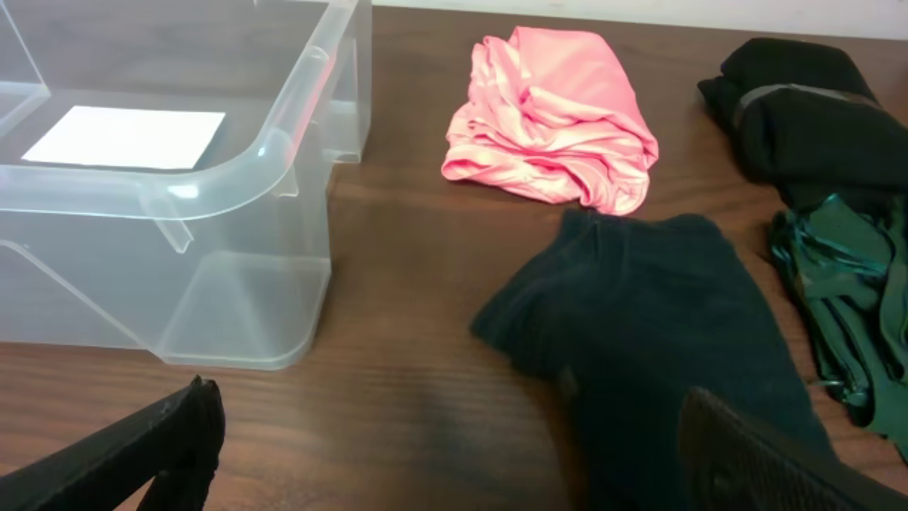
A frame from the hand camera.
For alignment with the green garment at pixel (840, 253), the direction of travel is right.
Moving straight along its axis, the tool tip reaches the level of the container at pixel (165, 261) after 6.8 centimeters.
In the wrist camera image, the vertical offset of the pink garment at pixel (549, 136) from the gripper's pointing line is 1.2 centimeters up.
Relative to the gripper, the container is on the left.
